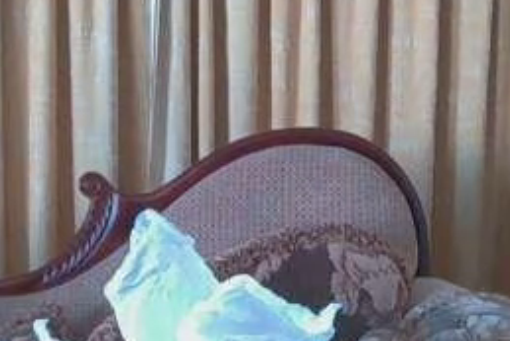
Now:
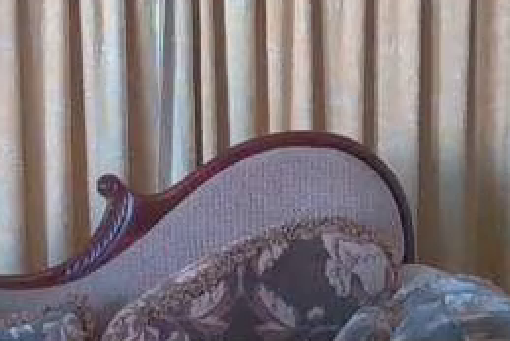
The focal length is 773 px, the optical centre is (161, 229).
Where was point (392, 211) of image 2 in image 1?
[406, 219]
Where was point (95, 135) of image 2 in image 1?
[82, 127]
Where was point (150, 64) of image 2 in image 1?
[143, 51]
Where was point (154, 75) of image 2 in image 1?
[147, 64]
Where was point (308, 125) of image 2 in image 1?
[314, 121]
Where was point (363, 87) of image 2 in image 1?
[374, 81]
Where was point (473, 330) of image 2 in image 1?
out of view
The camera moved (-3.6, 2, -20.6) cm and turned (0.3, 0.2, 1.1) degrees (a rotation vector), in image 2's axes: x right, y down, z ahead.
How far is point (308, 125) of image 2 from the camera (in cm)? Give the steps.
In image 1: (314, 121)
Lens distortion: small
Without the rotation = (314, 121) rotated by (-0.3, -0.2, -1.1) degrees = (309, 122)
Shift in y = 122 - 125 = -3 px, too small to triangulate
Depth ~ 262.4 cm
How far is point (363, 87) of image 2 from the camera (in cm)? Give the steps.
In image 1: (374, 81)
Lens distortion: small
Without the rotation = (374, 81) rotated by (-0.3, -0.2, -1.1) degrees = (368, 81)
Shift in y = 81 - 87 = -6 px, too small to triangulate
Depth ~ 261.9 cm
